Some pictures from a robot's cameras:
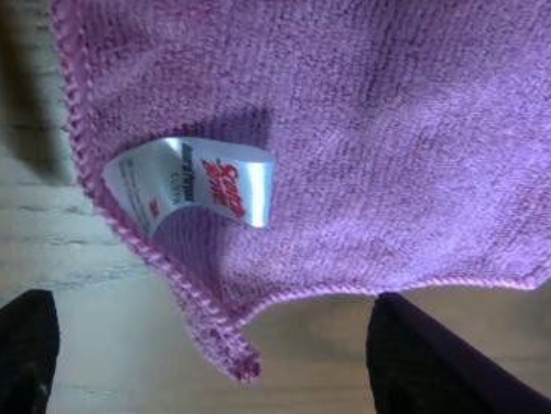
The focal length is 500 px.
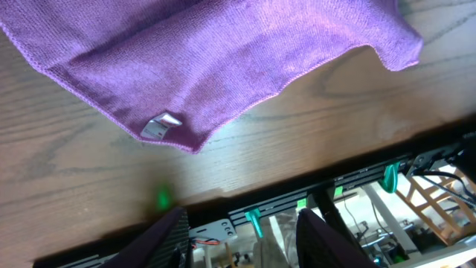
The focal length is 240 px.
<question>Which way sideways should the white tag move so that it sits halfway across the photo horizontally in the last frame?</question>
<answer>right</answer>
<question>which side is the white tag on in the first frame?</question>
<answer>left</answer>
